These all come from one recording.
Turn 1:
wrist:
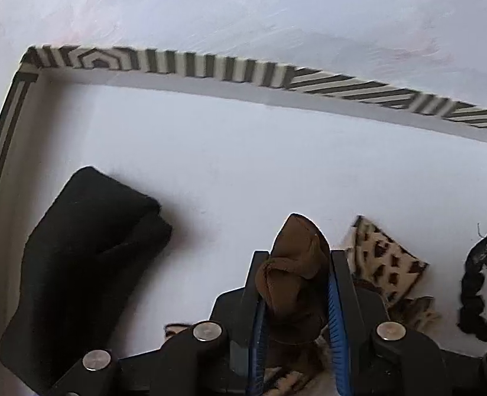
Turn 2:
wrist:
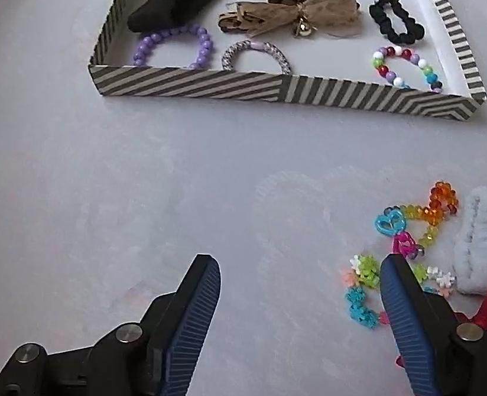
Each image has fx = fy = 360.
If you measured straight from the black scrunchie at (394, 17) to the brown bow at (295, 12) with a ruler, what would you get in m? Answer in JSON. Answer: {"value_m": 0.124}
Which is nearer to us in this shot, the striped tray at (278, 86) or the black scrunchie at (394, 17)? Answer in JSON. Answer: {"value": "striped tray"}
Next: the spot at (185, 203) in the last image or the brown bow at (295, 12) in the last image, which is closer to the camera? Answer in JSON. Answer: {"value": "spot at (185, 203) in the last image"}
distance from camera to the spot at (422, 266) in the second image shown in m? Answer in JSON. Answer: {"value_m": 0.233}
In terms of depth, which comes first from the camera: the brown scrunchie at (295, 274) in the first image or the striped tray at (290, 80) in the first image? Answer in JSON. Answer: {"value": "brown scrunchie"}
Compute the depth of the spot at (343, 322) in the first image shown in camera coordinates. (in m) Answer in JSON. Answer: {"value_m": 0.084}
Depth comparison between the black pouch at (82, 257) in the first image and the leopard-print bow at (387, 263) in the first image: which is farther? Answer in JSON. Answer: {"value": "leopard-print bow"}
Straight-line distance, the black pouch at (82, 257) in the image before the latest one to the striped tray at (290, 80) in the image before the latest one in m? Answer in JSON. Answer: {"value_m": 0.131}
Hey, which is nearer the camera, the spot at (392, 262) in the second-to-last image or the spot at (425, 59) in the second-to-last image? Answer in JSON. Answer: {"value": "spot at (392, 262) in the second-to-last image"}
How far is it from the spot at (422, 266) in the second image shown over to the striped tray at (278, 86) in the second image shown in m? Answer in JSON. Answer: {"value_m": 0.167}
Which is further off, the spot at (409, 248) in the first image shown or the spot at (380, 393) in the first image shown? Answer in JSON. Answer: {"value": "spot at (409, 248) in the first image shown"}
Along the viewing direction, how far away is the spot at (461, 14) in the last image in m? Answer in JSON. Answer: {"value_m": 0.350}
